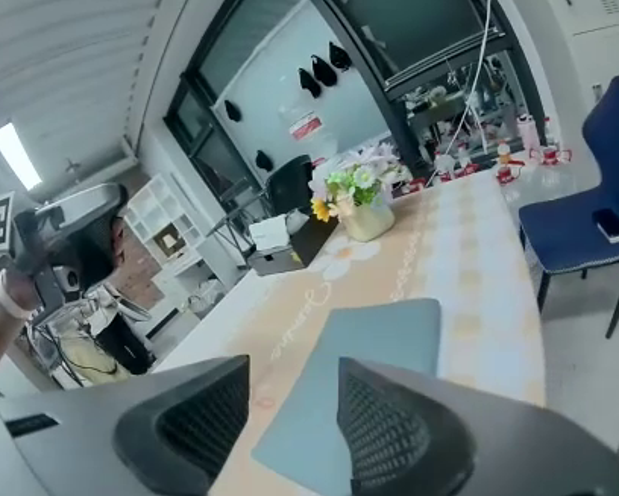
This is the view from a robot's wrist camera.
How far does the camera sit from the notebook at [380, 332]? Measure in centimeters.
26.2
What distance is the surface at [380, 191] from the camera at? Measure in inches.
17.1
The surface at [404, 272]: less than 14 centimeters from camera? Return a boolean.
False
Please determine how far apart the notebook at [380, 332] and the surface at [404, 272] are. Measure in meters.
0.125
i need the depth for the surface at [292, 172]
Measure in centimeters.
98.0
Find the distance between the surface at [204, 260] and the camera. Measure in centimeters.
327.1
